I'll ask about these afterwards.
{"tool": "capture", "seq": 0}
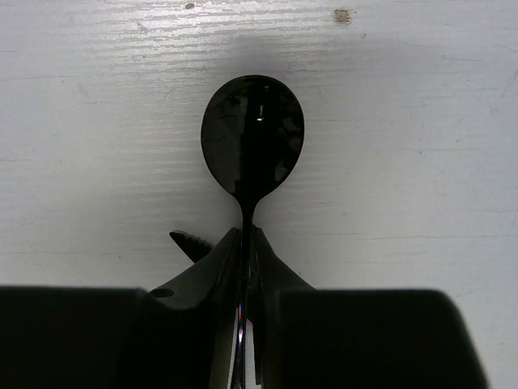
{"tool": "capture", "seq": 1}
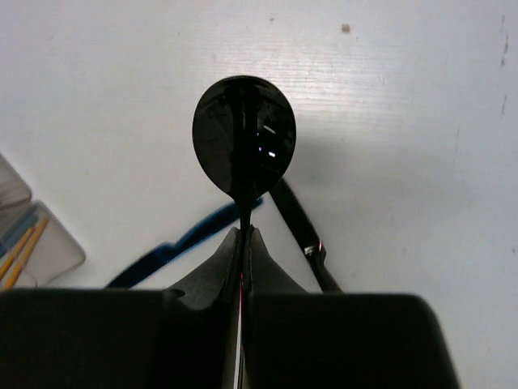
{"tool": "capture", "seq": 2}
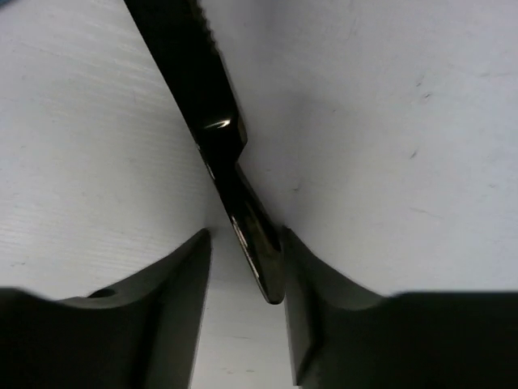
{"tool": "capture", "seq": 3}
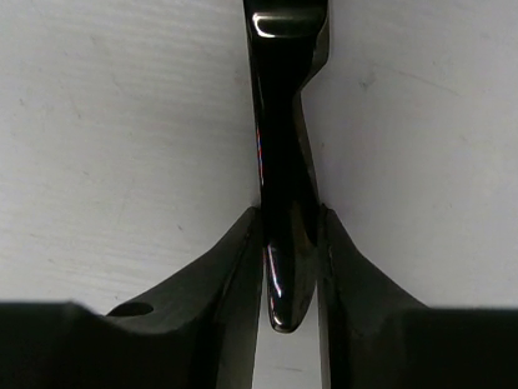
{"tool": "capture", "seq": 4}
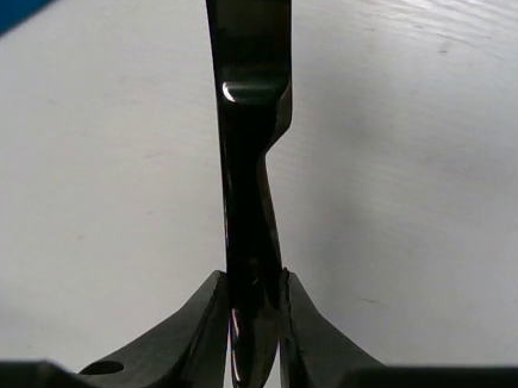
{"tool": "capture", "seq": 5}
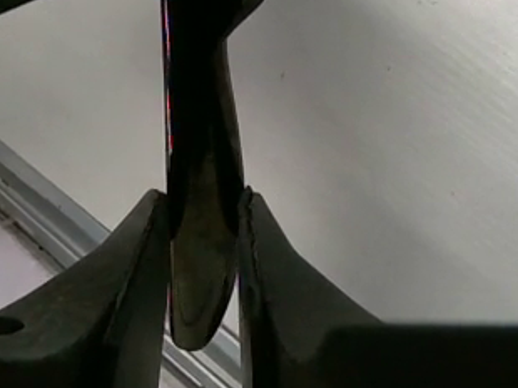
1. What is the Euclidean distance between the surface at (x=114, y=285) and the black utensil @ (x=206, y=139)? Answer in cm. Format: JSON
{"result_cm": 5.0}
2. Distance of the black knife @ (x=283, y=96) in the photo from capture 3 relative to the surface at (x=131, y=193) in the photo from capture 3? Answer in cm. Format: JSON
{"result_cm": 5.8}
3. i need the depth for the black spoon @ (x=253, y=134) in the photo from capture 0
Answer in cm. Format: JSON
{"result_cm": 11.8}
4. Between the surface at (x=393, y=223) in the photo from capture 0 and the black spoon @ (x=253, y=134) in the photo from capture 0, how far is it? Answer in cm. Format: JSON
{"result_cm": 8.4}
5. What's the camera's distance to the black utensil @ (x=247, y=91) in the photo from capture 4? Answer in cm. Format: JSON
{"result_cm": 11.0}
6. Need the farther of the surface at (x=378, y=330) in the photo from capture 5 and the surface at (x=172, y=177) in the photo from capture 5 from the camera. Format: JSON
{"result": "surface at (x=172, y=177) in the photo from capture 5"}
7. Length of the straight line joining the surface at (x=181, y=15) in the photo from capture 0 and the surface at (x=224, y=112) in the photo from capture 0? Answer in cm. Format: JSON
{"result_cm": 3.8}
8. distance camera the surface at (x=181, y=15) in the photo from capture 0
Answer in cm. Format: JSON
{"result_cm": 11.4}
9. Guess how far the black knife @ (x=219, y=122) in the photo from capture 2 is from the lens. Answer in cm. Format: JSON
{"result_cm": 10.9}
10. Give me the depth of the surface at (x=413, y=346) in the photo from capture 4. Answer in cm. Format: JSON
{"result_cm": 24.8}
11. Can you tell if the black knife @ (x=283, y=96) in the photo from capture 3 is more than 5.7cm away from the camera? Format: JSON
{"result": true}
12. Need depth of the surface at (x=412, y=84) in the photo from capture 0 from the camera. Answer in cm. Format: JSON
{"result_cm": 12.7}
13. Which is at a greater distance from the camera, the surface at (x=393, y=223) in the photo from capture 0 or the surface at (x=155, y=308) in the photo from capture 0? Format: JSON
{"result": "surface at (x=393, y=223) in the photo from capture 0"}
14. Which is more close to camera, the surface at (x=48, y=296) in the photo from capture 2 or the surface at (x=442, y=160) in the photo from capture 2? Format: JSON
{"result": "surface at (x=442, y=160) in the photo from capture 2"}
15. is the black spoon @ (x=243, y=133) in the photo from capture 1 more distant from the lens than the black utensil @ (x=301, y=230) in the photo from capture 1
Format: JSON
{"result": false}
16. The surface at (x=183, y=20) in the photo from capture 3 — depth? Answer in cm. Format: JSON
{"result_cm": 11.4}
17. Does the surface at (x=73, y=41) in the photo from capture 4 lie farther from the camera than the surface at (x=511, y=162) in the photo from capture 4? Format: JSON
{"result": true}
